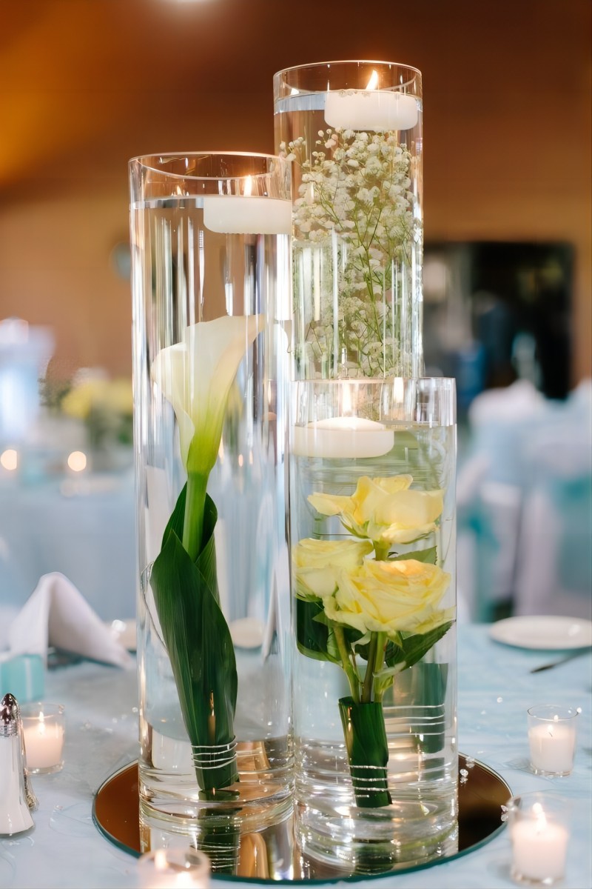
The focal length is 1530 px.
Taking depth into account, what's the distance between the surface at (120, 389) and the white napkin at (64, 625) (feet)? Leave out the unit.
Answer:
2.1
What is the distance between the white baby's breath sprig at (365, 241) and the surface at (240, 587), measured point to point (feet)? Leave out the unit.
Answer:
0.8
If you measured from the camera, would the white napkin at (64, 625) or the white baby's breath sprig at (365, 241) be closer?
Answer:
white baby's breath sprig
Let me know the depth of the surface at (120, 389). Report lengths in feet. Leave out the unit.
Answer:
6.9
